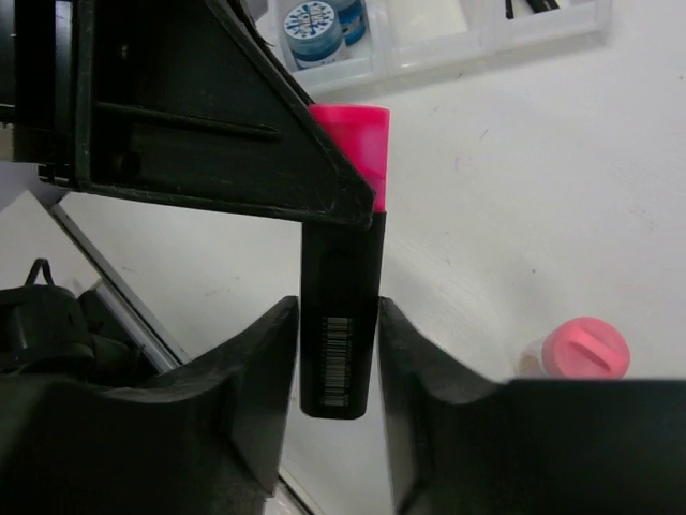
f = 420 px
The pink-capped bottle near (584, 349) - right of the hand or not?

Yes

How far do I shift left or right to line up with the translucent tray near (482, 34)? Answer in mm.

144 mm right

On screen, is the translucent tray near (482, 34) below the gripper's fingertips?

No

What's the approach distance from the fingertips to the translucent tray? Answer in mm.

392 mm

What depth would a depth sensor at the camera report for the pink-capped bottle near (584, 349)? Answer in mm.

237 mm

